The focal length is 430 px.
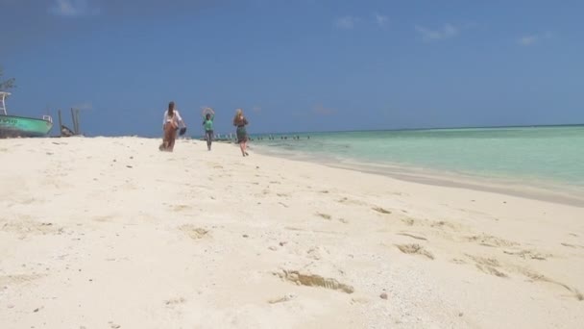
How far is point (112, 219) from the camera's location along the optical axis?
11.7ft

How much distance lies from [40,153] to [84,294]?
627 cm

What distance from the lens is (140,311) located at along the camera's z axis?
2.18 metres

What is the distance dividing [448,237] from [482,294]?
1.48m

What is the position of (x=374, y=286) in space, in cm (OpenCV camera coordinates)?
(51, 76, 270)

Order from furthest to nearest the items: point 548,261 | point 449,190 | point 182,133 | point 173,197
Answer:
point 182,133 > point 449,190 > point 173,197 > point 548,261

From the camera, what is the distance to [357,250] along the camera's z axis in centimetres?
334

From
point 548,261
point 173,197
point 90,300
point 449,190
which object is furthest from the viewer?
point 449,190

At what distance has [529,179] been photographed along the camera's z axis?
9617 mm

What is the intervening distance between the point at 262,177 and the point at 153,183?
91.0 inches

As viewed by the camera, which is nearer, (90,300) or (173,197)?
(90,300)

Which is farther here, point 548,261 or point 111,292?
point 548,261

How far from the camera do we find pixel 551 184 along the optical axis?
884cm

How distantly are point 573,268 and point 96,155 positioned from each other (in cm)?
768

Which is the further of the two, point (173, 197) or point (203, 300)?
point (173, 197)

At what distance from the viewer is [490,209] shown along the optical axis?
20.1ft

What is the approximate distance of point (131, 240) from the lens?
310cm

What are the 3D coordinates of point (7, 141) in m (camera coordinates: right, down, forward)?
(-7.50, -0.59, 11.41)

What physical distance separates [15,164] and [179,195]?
2.82 metres

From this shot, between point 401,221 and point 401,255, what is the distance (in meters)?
1.30

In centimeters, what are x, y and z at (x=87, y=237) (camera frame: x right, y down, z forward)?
(-146, 52, 310)

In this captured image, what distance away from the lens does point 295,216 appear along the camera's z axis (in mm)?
4344

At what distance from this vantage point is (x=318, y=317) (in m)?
2.29
